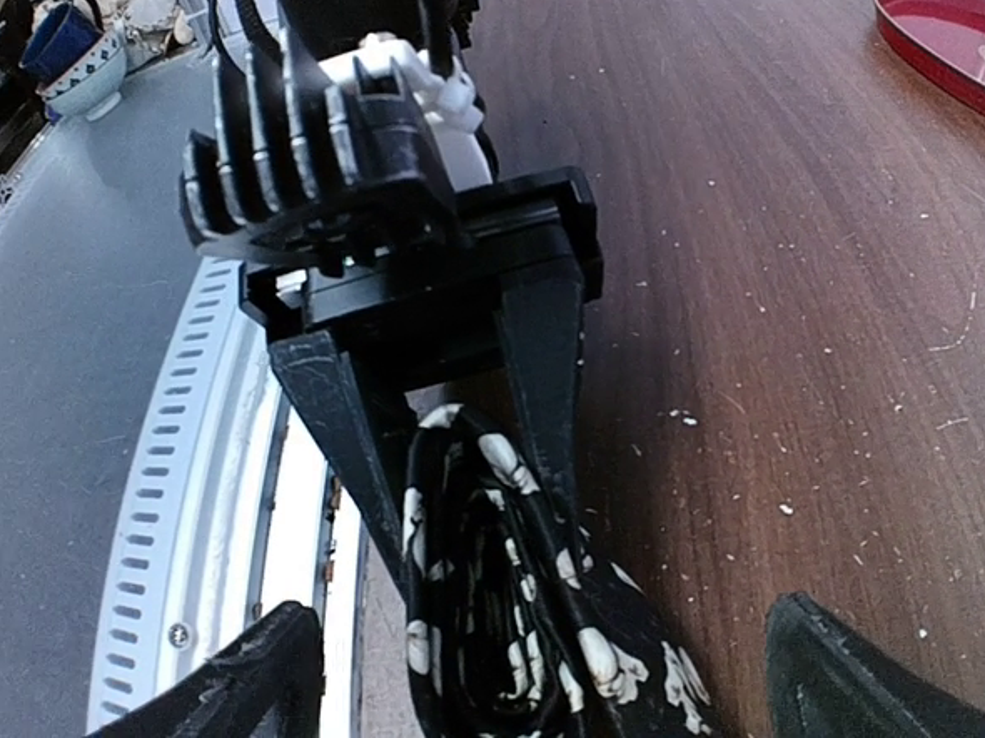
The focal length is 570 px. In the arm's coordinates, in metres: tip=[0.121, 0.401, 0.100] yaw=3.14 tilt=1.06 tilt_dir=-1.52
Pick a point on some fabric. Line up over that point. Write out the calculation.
Fabric: at (535, 638)
Going straight down, the gripper lands at: (556, 653)
Error right in the picture ≈ -0.005 m
Error up in the picture ≈ 0.005 m
Picture right, in the arm's axes = (cos(yaw), sin(yaw)) = (cos(3.14), sin(3.14)) = (-1.000, 0.002)
Picture up, in the arm's axes = (-sin(yaw), cos(yaw)) = (-0.002, -1.000)
Move = error right · picture right + error up · picture up = -0.005 · (-1.000, 0.002) + 0.005 · (-0.002, -1.000) = (0.005, -0.005) m
New position = tip + move = (0.121, 0.401) + (0.005, -0.005) = (0.126, 0.396) m
Distance to move = √(0.005² + (-0.005)²) = 0.007 m
Lined up before the move (within 0.02 m)? 0.007 < 0.02, so yes
